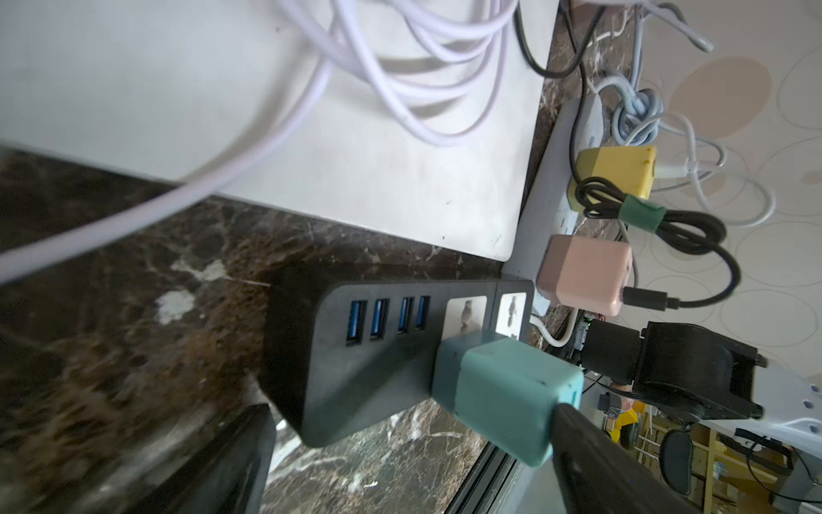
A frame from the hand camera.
The yellow adapter at [623, 165]: lateral and vertical shift needed to align the TCP in cm? Roughly is fine. Positive means right and up. -> [15, 5]
How far ahead along the tool axis is the yellow adapter at [623, 165] from the TCP in cm? Roughly is fine. -> 14
